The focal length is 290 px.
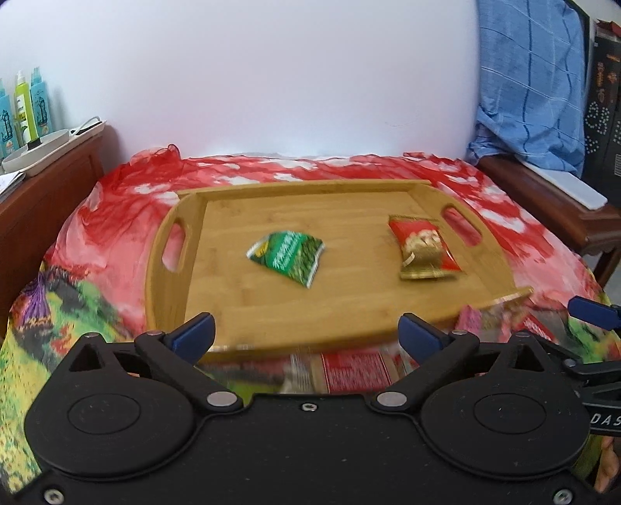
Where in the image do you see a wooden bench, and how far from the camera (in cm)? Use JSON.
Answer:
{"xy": [544, 197], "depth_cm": 45.1}

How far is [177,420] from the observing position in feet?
0.16

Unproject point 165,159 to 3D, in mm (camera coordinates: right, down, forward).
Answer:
(-326, -195, 586)

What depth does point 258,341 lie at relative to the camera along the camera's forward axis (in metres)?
0.19

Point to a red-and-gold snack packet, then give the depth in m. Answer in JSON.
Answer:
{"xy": [425, 248], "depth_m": 0.256}

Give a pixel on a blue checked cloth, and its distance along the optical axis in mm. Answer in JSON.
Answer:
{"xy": [531, 86], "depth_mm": 511}

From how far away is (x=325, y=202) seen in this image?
38.0 cm

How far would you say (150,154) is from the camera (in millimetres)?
582

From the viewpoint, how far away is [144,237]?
0.32m

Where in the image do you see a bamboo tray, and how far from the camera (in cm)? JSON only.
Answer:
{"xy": [349, 217], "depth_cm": 35.4}

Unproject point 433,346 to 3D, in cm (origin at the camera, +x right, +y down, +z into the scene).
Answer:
(4.7, 3.8, 9.8)

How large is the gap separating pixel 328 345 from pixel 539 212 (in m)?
0.53

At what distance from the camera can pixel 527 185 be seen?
1.635 feet

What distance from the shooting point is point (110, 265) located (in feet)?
0.90

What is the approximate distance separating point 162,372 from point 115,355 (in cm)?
2.3

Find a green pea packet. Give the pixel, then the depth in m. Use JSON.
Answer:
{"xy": [287, 258], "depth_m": 0.264}

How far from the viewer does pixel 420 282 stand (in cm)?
26.7

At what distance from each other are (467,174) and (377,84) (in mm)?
300

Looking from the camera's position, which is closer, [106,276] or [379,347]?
[379,347]

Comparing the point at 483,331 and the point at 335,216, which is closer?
the point at 483,331

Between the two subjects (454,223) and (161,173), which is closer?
(454,223)

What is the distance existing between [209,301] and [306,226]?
0.15m
